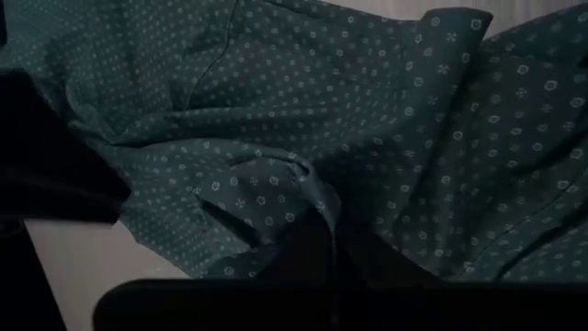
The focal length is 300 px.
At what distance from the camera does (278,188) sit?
126 millimetres

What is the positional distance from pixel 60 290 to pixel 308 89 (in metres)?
0.483

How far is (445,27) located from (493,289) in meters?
0.091

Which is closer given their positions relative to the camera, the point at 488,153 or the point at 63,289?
the point at 488,153

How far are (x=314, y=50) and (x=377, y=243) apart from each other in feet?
0.419

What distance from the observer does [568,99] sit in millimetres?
104

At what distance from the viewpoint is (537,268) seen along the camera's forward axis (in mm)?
134

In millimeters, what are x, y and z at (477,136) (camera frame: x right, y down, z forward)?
(74, -12, 119)

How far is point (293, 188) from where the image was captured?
0.122 meters

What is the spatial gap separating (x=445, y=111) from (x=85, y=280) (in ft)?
1.520

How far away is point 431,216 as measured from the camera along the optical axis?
0.431 feet

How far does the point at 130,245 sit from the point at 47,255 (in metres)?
0.204

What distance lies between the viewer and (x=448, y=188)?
0.124 meters

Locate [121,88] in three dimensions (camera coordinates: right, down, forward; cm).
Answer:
(-14.5, -6.5, 24.6)

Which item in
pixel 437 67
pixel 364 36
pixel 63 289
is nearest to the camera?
pixel 437 67

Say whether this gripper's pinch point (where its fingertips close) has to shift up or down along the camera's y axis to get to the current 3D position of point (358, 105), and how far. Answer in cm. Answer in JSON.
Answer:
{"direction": "up", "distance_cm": 5.1}

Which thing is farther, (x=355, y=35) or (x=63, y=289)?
(x=63, y=289)

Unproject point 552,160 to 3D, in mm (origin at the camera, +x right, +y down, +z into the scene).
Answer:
(99, -2, 113)

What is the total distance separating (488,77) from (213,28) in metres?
0.159

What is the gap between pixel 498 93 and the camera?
0.367 feet

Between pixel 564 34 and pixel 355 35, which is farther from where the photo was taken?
pixel 355 35

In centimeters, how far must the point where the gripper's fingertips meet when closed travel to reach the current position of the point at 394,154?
3.9

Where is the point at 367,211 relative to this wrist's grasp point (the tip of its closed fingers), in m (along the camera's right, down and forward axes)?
(0.021, 0.002, 0.023)

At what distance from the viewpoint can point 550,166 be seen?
0.368 feet

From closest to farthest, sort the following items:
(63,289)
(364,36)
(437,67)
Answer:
(437,67) < (364,36) < (63,289)

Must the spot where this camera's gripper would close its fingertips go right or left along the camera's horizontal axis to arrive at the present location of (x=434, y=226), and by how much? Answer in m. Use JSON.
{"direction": "right", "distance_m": 0.051}

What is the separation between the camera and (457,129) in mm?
119
